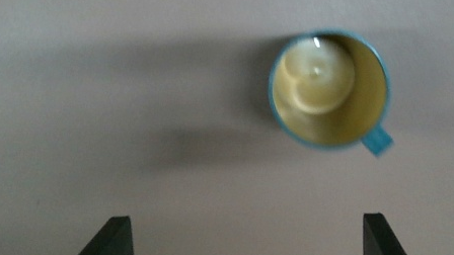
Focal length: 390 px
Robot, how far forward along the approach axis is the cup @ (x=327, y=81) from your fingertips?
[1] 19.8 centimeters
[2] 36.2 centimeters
1
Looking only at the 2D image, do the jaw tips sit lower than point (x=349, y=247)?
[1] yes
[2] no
2
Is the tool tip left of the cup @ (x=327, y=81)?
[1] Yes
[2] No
1
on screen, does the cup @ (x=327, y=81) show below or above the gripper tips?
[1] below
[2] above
2
